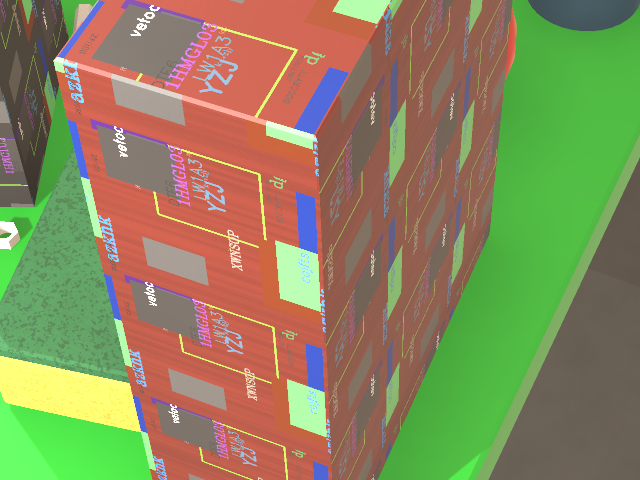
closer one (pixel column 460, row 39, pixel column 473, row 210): Pixel column 460, row 39.
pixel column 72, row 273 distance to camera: 20.9 inches.
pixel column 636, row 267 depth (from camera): 56.8 inches.
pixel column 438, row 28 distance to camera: 16.0 inches.
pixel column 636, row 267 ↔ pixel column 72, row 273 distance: 38.9 inches.
